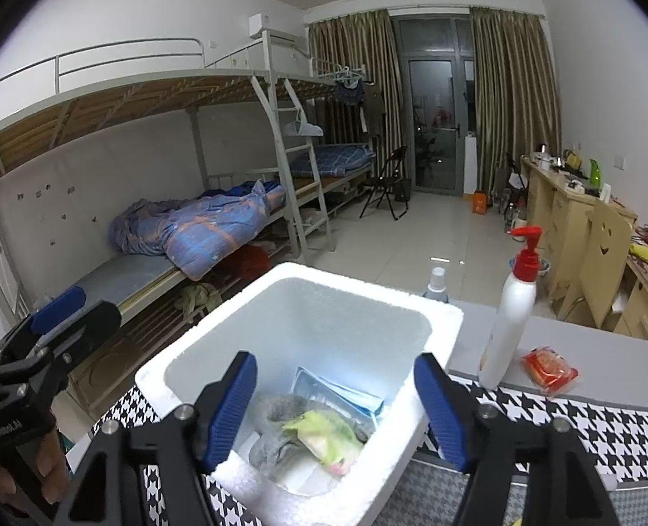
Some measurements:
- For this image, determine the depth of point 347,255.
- Estimated at 2.246 m.
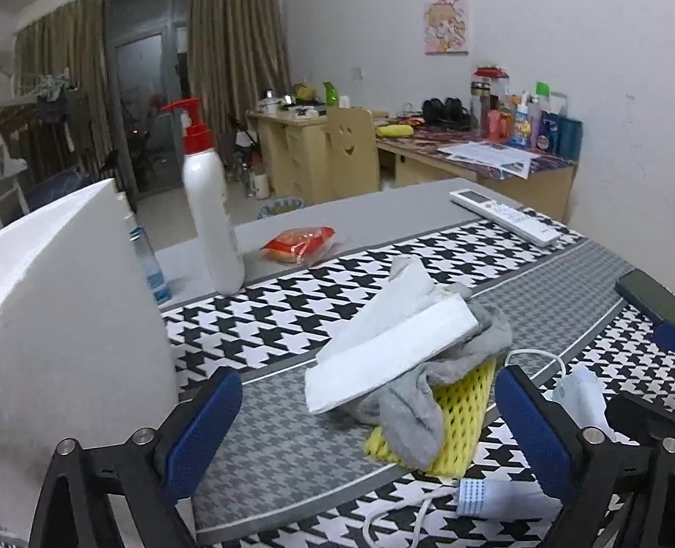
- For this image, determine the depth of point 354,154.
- Estimated at 1.115 m.
